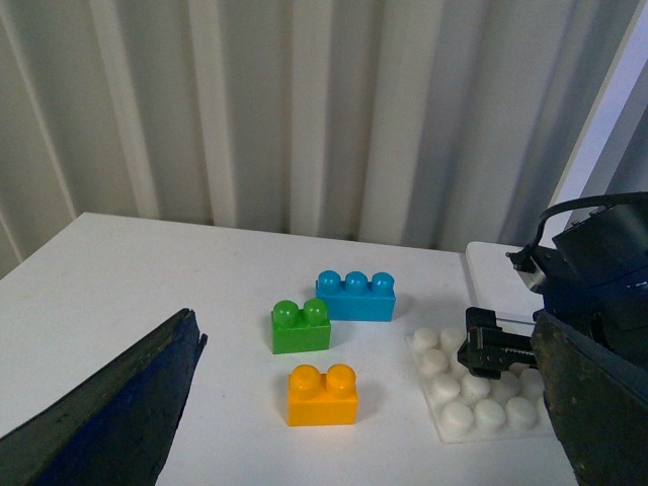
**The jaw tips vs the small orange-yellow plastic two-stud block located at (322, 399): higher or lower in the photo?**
Higher.

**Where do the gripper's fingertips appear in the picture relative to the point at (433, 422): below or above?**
Above.

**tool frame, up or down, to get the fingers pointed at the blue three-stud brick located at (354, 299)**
Down.

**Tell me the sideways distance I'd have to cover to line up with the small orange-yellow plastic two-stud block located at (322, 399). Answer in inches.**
Left by 0.4 in.

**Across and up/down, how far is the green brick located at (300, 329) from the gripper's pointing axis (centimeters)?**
Left by 3.4 cm, down by 22.6 cm.

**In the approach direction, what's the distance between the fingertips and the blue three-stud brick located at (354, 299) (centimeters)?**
Approx. 31.1 cm.

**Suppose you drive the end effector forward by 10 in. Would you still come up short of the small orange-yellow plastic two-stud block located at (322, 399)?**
Nope.

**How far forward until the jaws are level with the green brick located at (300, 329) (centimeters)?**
Approx. 25.5 cm.

